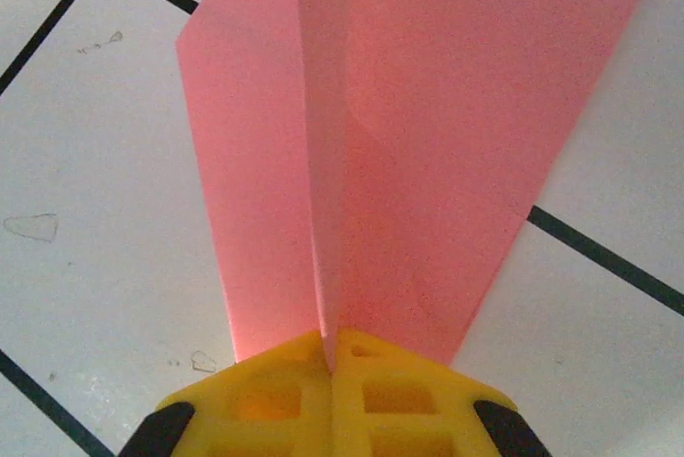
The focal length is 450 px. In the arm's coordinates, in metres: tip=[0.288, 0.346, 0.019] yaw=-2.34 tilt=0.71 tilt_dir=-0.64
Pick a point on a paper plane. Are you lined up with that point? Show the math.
Paper plane: at (411, 115)
Where the gripper would land if it went straight down: (332, 351)
Offset right in the picture ≈ 0.020 m
Offset up in the picture ≈ 0.053 m
Picture right, in the arm's axes = (cos(yaw), sin(yaw)) = (cos(-2.34), sin(-2.34)) = (-0.696, -0.718)
Picture up, in the arm's axes = (-sin(yaw), cos(yaw)) = (0.718, -0.696)
Move = offset right × picture right + offset up × picture up = 0.020 × (-0.696, -0.718) + 0.053 × (0.718, -0.696) = (0.024, -0.051) m
New position = tip + move = (0.288, 0.346) + (0.024, -0.051) = (0.312, 0.295) m
Distance to move = √(0.024² + (-0.051)²) = 0.056 m
Lined up (within 0.02 m)? 0.056 ≥ 0.02, so no
